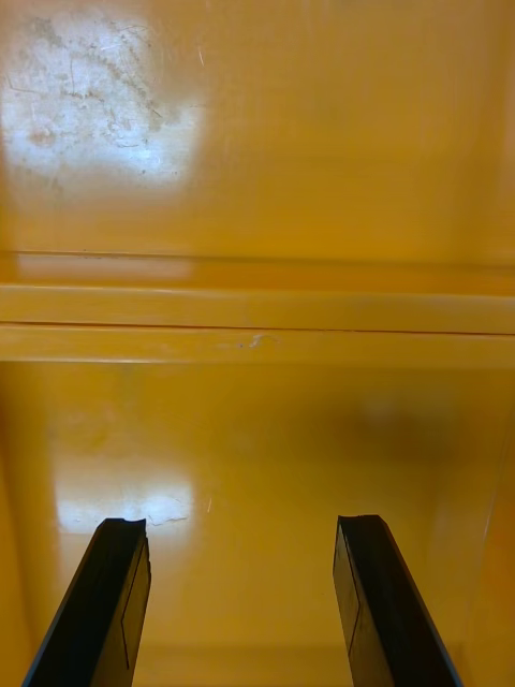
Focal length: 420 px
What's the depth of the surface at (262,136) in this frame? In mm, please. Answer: Close to 203mm.
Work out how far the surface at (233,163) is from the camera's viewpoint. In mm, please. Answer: That's 206mm.
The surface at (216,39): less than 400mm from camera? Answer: yes
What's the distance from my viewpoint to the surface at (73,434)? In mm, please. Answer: Close to 245mm.
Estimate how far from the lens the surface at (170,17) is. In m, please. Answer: Looks like 0.188m.
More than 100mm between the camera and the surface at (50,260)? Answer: yes
